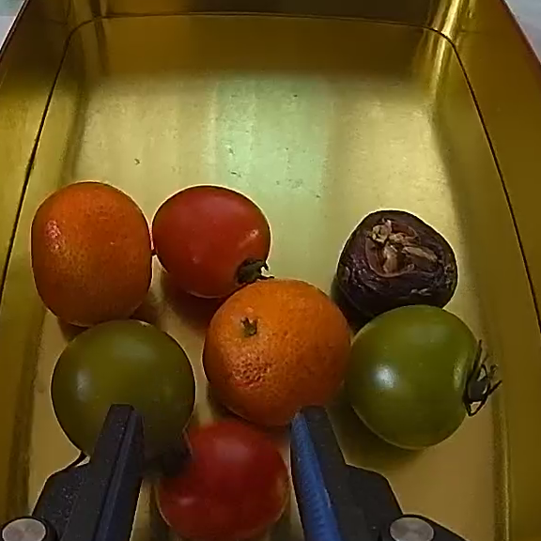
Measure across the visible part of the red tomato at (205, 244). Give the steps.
Actual size ≈ 3.2 cm
Opposite edges: (162, 268), (261, 213)
Apparent size = sqrt((261 - 162)^2 + (268 - 213)^2) = 113 px
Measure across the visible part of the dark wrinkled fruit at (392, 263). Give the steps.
Actual size ≈ 3.6 cm
Opposite edges: (334, 279), (451, 247)
Apparent size = sqrt((451 - 334)^2 + (279 - 247)^2) = 121 px
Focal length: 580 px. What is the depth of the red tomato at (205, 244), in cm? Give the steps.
Distance = focal length * actual size / apparent size = 580 * 3.2 / 113 = 16.4 cm
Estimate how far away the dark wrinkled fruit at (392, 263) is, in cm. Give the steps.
Distance = focal length * actual size / apparent size = 580 * 3.6 / 121 = 17.3 cm
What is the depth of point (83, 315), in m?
0.151
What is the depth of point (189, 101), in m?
0.218
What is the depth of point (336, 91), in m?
0.221
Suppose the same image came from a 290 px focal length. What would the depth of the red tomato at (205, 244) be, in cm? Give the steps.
Distance = focal length * actual size / apparent size = 290 * 3.2 / 113 = 8.2 cm
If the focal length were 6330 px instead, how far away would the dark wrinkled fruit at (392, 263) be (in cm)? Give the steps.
Distance = focal length * actual size / apparent size = 6330 * 3.6 / 121 = 188.3 cm
